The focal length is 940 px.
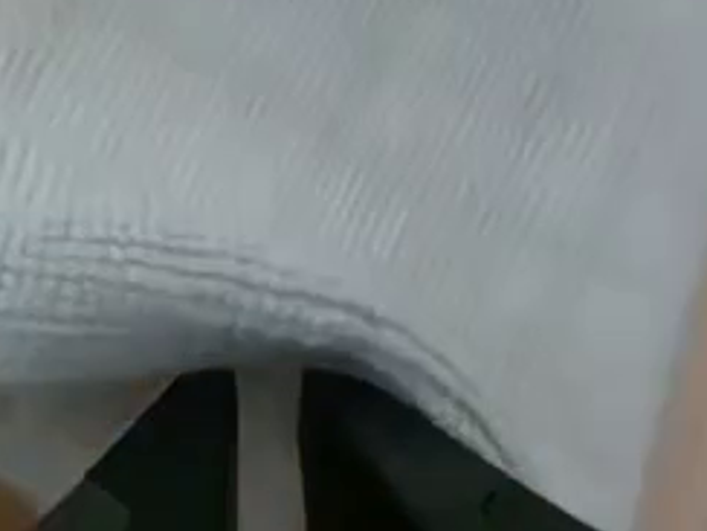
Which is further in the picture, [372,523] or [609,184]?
[609,184]

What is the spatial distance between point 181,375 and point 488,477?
0.129ft

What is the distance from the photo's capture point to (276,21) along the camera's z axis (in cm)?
13.0

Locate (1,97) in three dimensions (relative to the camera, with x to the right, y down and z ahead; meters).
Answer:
(-0.042, -0.020, 0.106)

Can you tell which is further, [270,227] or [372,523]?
[270,227]

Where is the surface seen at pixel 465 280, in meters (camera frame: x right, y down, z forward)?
(0.015, 0.002, 0.142)

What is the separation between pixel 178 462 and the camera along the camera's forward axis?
0.076 m

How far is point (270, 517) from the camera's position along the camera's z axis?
0.419ft

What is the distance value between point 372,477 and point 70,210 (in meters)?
0.050

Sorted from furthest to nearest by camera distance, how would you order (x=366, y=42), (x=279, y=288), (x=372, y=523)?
(x=366, y=42)
(x=279, y=288)
(x=372, y=523)

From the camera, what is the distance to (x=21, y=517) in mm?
117

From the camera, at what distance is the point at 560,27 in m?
0.152

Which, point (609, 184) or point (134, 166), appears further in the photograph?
point (609, 184)

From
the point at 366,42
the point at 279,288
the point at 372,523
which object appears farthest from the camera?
the point at 366,42

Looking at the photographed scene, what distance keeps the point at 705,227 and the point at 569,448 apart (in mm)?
44

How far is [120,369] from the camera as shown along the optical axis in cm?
10.8

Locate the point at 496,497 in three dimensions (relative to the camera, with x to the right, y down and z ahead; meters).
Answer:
(0.010, 0.017, 0.074)

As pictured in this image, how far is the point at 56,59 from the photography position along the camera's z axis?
11.2 centimetres

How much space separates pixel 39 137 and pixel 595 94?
3.48 inches

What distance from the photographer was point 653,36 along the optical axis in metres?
0.159

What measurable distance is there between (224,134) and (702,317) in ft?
0.289

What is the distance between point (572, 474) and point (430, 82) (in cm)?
6.4

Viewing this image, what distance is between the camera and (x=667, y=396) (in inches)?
6.42
